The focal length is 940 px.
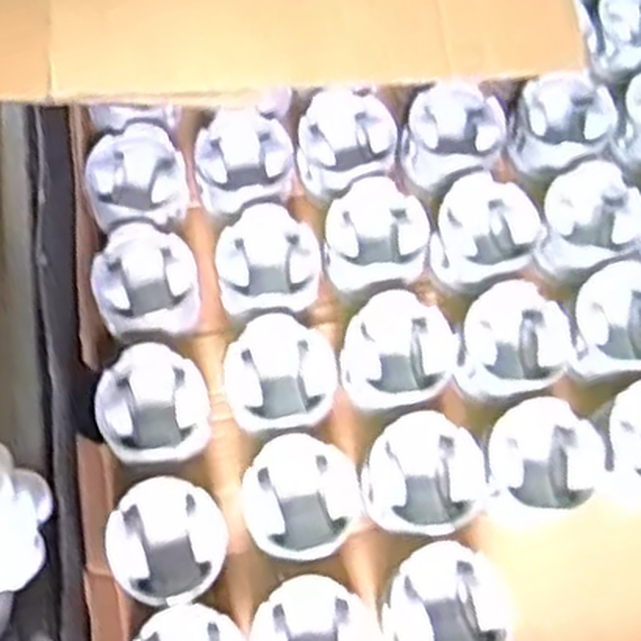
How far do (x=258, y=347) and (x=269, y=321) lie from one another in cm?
2.6

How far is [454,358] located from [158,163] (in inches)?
13.00

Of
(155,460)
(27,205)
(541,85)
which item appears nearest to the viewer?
(27,205)

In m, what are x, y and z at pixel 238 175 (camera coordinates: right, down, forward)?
(-0.079, -0.139, 0.892)

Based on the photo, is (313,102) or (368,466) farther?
(313,102)

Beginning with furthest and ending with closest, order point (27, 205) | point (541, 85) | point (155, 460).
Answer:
point (541, 85) > point (155, 460) > point (27, 205)

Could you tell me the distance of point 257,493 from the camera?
75.5cm

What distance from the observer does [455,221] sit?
33.81 inches

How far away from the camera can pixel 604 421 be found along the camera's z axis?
823 mm

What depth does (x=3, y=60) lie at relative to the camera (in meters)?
0.654

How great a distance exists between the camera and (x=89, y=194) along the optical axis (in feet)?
2.761

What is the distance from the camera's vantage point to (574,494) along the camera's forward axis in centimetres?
78.2

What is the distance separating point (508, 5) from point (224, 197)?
31.1 cm

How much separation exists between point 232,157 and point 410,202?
17.9cm

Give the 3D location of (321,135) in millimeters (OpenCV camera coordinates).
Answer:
(1, -179, 898)

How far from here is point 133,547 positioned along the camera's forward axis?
741 mm

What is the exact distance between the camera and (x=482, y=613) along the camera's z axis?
29.26 inches

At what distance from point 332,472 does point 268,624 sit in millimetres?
127

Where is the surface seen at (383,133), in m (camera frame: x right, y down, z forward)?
(0.061, -0.180, 0.897)

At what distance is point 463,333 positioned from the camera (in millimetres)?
837

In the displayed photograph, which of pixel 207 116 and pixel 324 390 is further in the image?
pixel 207 116

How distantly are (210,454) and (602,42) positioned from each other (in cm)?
56.5

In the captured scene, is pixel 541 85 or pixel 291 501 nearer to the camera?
pixel 291 501
